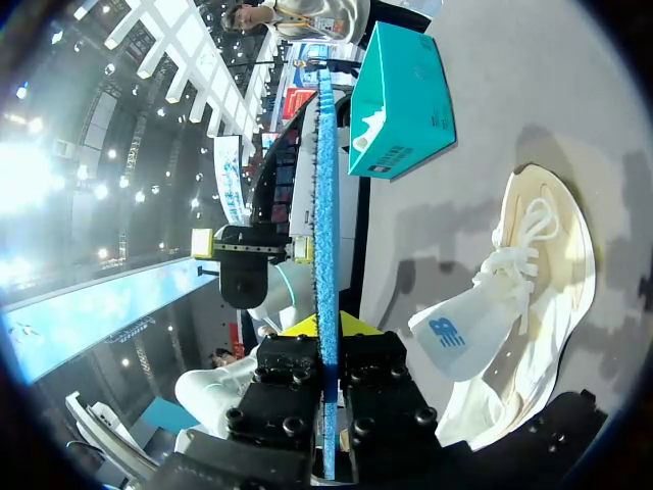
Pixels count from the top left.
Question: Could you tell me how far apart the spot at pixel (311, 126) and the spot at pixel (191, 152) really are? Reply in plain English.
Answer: A straight line from the spot at pixel (311, 126) to the spot at pixel (191, 152) would be 5.08 metres long.

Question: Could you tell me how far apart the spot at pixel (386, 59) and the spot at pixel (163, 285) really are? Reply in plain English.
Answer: A straight line from the spot at pixel (386, 59) to the spot at pixel (163, 285) would be 6.69 metres long.

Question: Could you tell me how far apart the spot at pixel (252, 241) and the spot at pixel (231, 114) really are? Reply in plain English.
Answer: A straight line from the spot at pixel (252, 241) to the spot at pixel (231, 114) would be 8.24 metres long.

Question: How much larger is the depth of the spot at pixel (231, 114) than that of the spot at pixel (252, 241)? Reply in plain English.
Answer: The distance from the camera to the spot at pixel (231, 114) exceeds that to the spot at pixel (252, 241) by 6.07 metres.

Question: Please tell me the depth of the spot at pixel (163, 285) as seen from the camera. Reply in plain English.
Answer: From the viewpoint of this photo, the spot at pixel (163, 285) is 4.62 metres away.

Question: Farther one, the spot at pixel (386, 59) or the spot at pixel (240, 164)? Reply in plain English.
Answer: Between the spot at pixel (386, 59) and the spot at pixel (240, 164), the greater distance from the camera belongs to the spot at pixel (240, 164).

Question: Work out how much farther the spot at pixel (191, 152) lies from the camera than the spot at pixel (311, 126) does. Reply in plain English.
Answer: Taking the spot at pixel (311, 126) as the reference, the spot at pixel (191, 152) is farther away by 2.81 metres.

